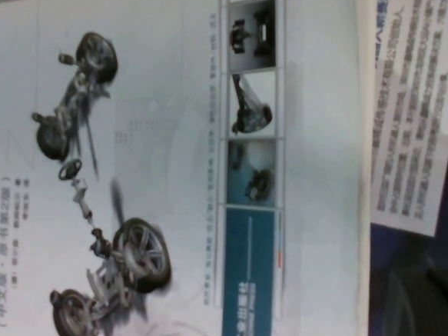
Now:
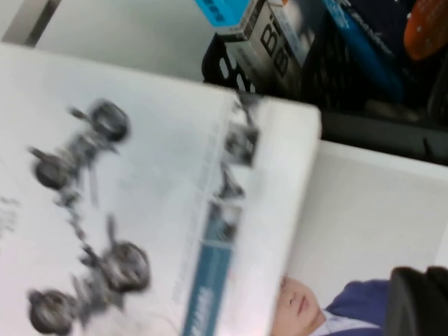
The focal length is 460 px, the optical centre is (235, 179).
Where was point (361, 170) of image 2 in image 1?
out of view
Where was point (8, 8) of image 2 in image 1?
out of view
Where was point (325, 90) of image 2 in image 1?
out of view
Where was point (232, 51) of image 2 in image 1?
out of view
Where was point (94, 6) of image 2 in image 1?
out of view
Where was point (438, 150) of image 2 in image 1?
out of view
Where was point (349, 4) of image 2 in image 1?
out of view
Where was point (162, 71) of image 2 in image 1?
out of view
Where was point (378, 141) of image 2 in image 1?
out of view
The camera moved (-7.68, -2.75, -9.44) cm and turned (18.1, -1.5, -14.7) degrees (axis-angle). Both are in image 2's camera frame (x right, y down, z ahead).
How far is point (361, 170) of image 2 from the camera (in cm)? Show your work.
In image 1: out of view, so can't triangulate
Depth by eye: about 31.6 cm
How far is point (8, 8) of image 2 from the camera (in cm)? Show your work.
In image 1: out of view, so can't triangulate
Depth by eye: about 65.3 cm
